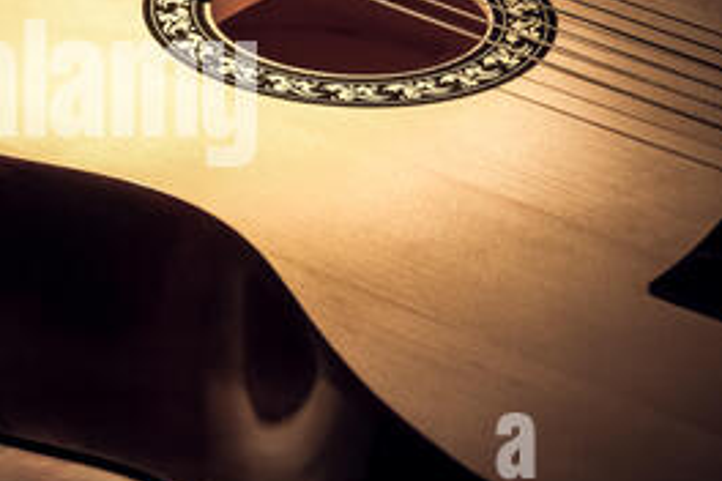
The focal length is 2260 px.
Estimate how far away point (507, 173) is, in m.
0.604
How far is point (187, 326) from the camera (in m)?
0.605
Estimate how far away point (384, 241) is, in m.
0.583
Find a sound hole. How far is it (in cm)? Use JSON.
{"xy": [351, 15], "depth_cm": 70.7}
